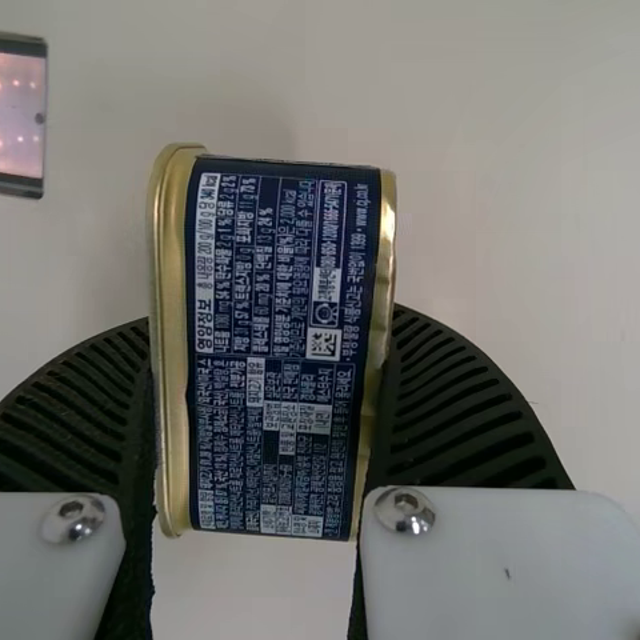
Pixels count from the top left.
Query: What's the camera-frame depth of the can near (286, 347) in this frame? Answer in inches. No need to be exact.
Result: 4 in
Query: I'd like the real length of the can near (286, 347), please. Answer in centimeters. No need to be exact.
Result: 8 cm
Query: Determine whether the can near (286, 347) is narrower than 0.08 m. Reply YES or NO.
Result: YES
